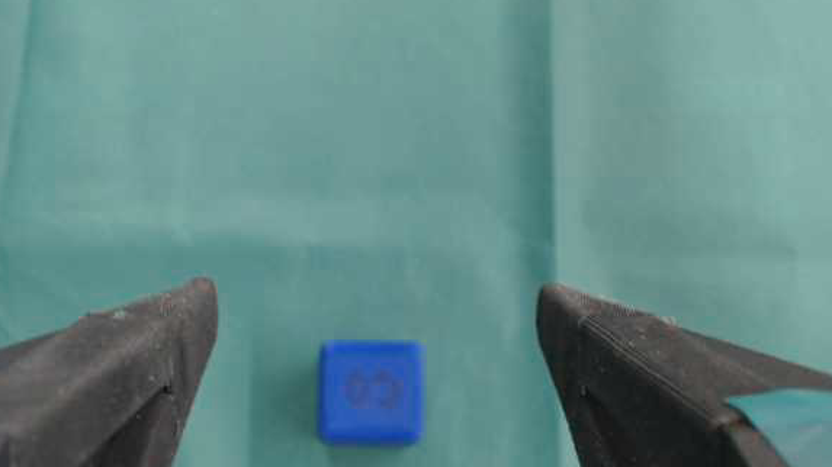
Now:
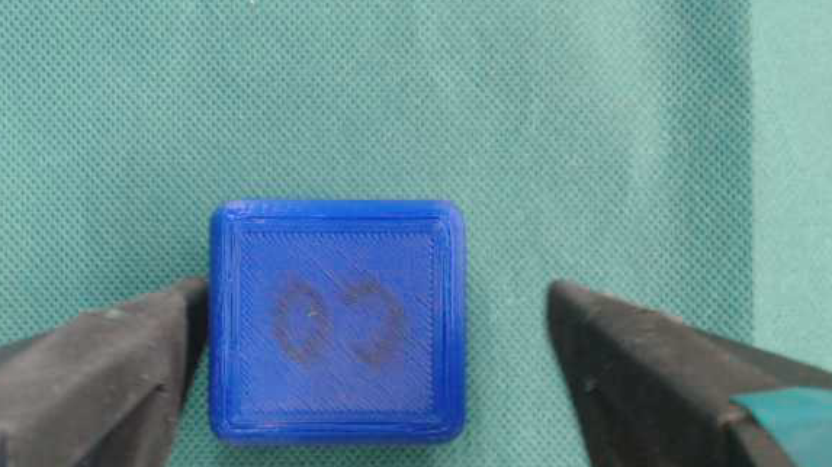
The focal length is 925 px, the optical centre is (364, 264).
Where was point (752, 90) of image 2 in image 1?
hidden
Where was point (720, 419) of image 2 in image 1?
on the gripper
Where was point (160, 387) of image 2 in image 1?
on the gripper
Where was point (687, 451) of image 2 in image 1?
on the gripper
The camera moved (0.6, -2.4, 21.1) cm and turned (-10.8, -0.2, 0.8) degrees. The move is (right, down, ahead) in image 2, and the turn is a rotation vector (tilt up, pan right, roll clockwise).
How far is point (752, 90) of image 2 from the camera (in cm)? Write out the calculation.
In image 1: hidden, so can't triangulate
Estimated depth ≈ 18.7 cm
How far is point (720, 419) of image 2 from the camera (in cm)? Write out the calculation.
In image 1: it moves with the camera, so can't triangulate
Estimated depth ≈ 9.9 cm
